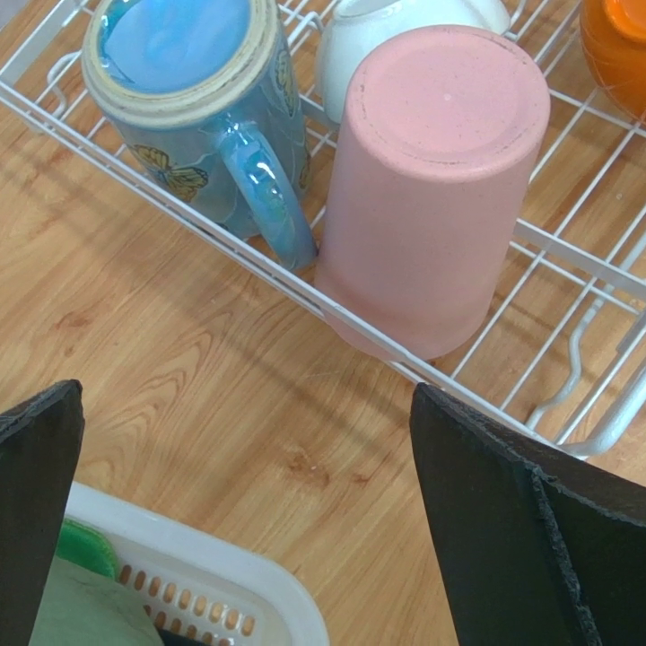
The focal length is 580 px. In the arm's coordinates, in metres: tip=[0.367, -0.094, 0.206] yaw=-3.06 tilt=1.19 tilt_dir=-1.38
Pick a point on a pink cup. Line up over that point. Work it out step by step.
Pink cup: at (435, 175)
Where the gripper would land: (339, 461)
Gap right in the image ≈ 0.053 m
Gap up in the image ≈ 0.069 m
Image right, in the arm's axes = (cos(yaw), sin(yaw)) = (cos(-3.06), sin(-3.06)) = (-0.997, -0.082)
Image up, in the arm's axes = (-sin(yaw), cos(yaw)) = (0.082, -0.997)
Move = gap right × image right + gap up × image up = 0.053 × (-0.997, -0.082) + 0.069 × (0.082, -0.997) = (-0.047, -0.073) m
New position = tip + move = (0.367, -0.094) + (-0.047, -0.073) = (0.320, -0.167) m
Length of the move = √((-0.047)² + (-0.073)²) = 0.087 m
Lined up to begin with (within 0.02 m)? 0.087 ≥ 0.02, so no
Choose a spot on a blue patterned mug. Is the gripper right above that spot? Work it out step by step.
Blue patterned mug: at (186, 81)
Where the gripper would land: (339, 461)
Gap right in the image ≈ -0.034 m
Gap up in the image ≈ 0.129 m
Image right, in the arm's axes = (cos(yaw), sin(yaw)) = (cos(-3.06), sin(-3.06)) = (-0.997, -0.082)
Image up, in the arm's axes = (-sin(yaw), cos(yaw)) = (0.082, -0.997)
Move = gap right × image right + gap up × image up = -0.034 × (-0.997, -0.082) + 0.129 × (0.082, -0.997) = (0.044, -0.126) m
New position = tip + move = (0.367, -0.094) + (0.044, -0.126) = (0.411, -0.220) m
Length of the move = √(0.044² + (-0.126)²) = 0.133 m
Lined up (within 0.02 m)? 0.133 ≥ 0.02, so no
